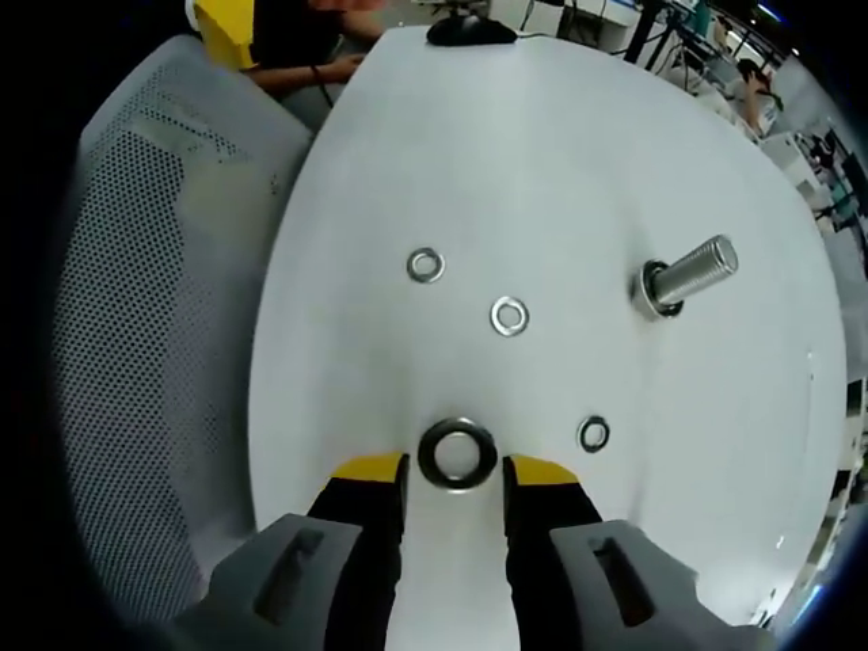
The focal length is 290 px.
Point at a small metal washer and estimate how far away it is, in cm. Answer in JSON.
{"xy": [423, 254], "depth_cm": 14.5}
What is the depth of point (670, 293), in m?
0.114
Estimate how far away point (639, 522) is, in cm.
11.1
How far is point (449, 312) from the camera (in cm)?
13.8
